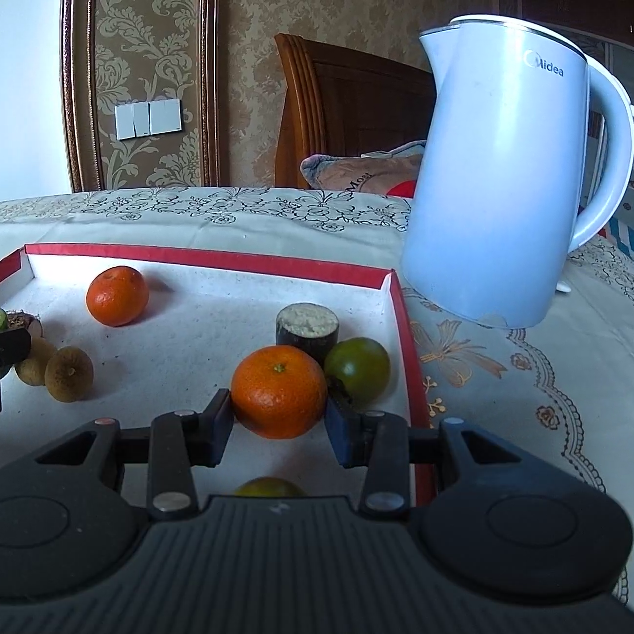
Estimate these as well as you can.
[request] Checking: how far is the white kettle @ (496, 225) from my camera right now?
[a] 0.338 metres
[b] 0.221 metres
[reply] [b]
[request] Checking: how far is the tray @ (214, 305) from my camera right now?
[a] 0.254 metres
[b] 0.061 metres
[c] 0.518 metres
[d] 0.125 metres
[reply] [a]
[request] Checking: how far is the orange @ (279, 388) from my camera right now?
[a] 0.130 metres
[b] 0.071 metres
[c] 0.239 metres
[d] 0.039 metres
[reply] [a]
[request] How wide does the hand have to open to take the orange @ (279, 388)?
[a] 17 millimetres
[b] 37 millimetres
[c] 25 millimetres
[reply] [b]
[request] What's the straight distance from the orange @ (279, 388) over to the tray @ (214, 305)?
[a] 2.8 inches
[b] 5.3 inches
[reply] [b]
